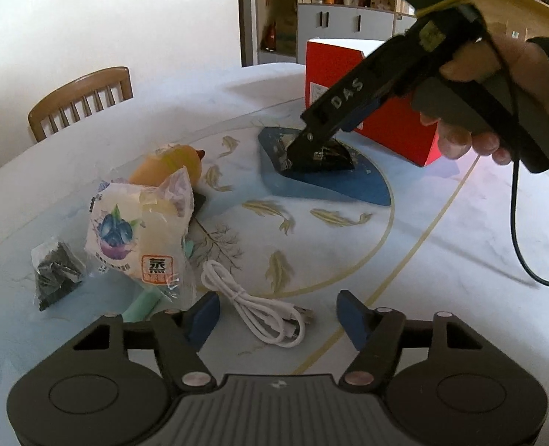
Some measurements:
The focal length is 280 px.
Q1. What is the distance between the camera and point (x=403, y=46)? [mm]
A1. ~115 mm

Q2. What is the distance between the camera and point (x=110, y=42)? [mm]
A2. ~798 mm

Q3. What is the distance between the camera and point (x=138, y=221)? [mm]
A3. ~151 mm

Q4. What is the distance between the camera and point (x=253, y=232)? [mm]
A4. ~213 mm

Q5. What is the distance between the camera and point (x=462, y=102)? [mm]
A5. ~130 mm

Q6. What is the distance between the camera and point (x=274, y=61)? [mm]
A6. ~2712 mm

